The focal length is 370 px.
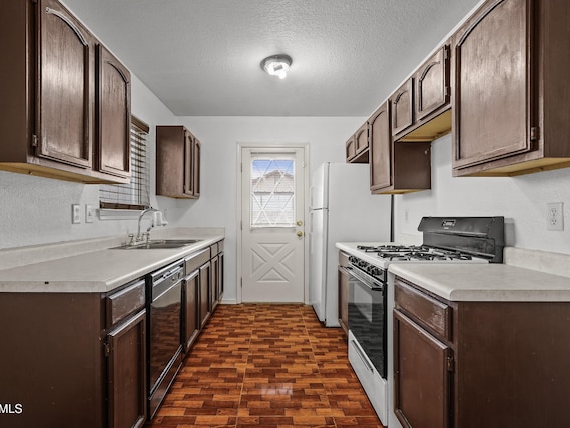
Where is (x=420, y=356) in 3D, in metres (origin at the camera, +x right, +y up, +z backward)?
(0.57, -0.60, -1.57)

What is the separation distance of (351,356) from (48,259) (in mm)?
2069

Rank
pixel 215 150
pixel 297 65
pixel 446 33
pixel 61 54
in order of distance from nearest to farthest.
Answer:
pixel 61 54 < pixel 446 33 < pixel 297 65 < pixel 215 150

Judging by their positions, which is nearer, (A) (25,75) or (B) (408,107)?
(A) (25,75)

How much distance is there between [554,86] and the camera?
1.32m

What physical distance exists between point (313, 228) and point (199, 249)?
145 centimetres

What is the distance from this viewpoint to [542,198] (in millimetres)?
1764

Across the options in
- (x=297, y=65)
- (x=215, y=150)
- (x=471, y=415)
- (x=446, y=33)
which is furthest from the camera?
(x=215, y=150)

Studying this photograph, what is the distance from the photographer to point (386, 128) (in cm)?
297

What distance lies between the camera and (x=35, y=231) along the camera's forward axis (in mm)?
1885

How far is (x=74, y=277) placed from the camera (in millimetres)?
1437

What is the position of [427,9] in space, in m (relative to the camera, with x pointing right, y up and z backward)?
(0.84, 1.21, -2.22)

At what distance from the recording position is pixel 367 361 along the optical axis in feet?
7.43

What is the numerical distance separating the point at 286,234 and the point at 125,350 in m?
3.20

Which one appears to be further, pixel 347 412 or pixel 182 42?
pixel 182 42

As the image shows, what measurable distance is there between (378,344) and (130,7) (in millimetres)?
2396

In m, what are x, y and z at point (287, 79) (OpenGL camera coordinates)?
(0.02, 1.22, -3.38)

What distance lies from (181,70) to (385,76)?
178 centimetres

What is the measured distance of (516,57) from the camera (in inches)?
56.4

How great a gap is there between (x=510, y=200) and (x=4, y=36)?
240cm

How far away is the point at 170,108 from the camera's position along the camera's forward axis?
4.24m

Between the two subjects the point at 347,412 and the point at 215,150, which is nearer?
the point at 347,412

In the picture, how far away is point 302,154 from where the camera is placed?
183 inches
